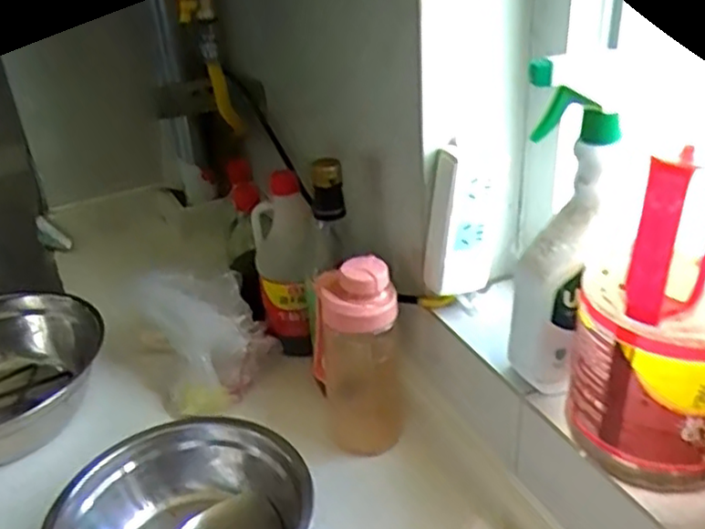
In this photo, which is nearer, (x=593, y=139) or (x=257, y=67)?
(x=593, y=139)

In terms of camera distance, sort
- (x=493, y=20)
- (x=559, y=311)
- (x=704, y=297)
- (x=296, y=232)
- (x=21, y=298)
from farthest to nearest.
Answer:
1. (x=21, y=298)
2. (x=296, y=232)
3. (x=493, y=20)
4. (x=559, y=311)
5. (x=704, y=297)

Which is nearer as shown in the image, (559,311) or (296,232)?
(559,311)

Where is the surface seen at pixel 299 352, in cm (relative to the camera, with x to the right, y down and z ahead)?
(-6.4, 10.6, 82.0)

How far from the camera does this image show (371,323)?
594 mm

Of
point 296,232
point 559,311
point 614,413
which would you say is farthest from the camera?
point 296,232

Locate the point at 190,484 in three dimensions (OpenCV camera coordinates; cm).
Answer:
(-14.9, 20.2, 62.5)

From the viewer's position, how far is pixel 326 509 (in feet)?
1.995

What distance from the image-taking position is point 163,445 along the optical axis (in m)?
0.622

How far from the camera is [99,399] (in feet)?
2.399

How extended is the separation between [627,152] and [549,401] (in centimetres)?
19.6

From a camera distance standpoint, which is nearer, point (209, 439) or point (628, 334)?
point (628, 334)

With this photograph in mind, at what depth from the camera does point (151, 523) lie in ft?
2.029

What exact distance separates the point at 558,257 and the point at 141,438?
0.408 metres

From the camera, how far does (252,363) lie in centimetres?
71.6

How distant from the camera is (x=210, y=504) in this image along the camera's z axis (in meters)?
0.631

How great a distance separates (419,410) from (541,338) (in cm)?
22.2

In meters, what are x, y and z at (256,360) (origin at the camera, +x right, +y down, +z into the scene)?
(-0.102, 0.102, 0.723)

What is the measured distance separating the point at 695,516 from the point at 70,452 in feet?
2.065

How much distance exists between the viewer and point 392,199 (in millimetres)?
666

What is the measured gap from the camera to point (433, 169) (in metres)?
0.571

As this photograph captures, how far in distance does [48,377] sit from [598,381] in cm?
65.2

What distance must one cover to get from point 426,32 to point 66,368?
0.581 metres
